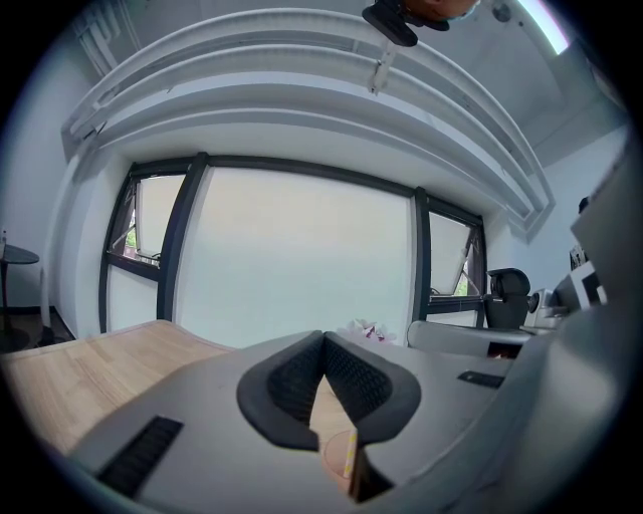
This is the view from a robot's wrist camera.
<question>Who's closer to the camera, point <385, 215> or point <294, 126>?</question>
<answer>Of point <294, 126> and point <385, 215>, the one nearer the lens is point <294, 126>.</answer>
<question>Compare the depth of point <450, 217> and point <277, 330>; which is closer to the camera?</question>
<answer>Out of point <450, 217> and point <277, 330>, closest to the camera is point <277, 330>.</answer>
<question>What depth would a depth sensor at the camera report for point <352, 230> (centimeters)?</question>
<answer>Seen from the camera, point <352, 230> lies at a depth of 95.7 cm.</answer>
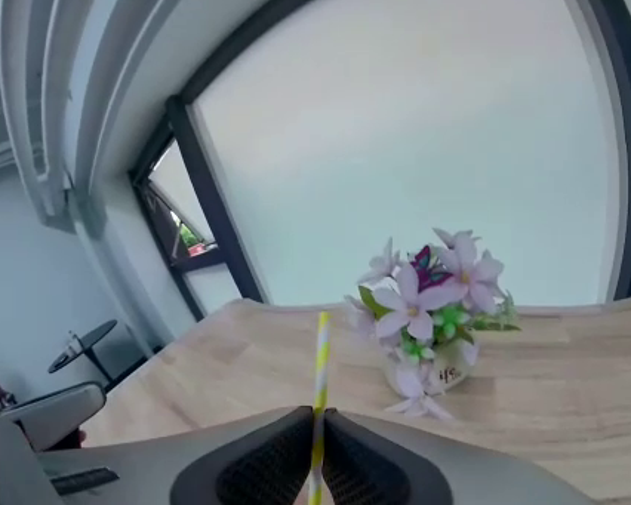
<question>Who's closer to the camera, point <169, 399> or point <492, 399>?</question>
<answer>Of point <492, 399> and point <169, 399>, the one nearer the lens is point <492, 399>.</answer>
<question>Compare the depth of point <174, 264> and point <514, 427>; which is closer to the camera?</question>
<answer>Out of point <174, 264> and point <514, 427>, closest to the camera is point <514, 427>.</answer>
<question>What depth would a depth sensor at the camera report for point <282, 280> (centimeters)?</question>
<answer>Seen from the camera, point <282, 280> lies at a depth of 115.7 cm.</answer>
